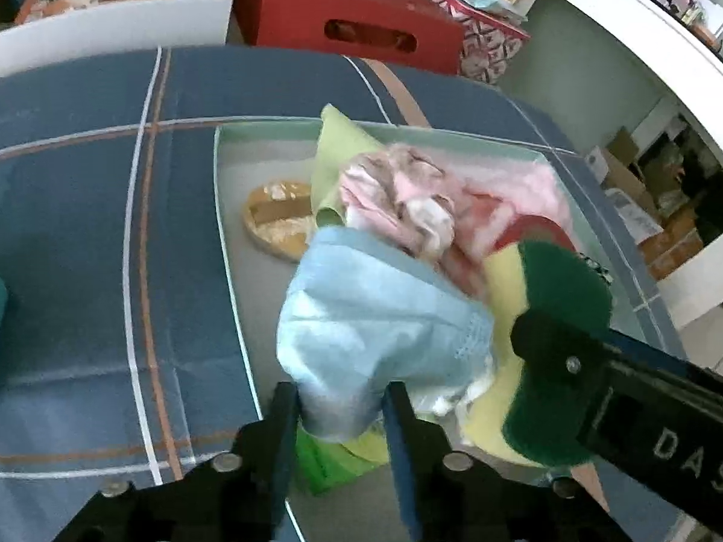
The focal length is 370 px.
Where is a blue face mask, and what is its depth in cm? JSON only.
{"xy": [367, 318], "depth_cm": 12.1}
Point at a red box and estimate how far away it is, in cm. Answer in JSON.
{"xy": [310, 5], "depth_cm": 36.1}
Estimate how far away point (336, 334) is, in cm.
11.8
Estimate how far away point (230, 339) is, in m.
0.165
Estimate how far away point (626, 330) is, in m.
0.240
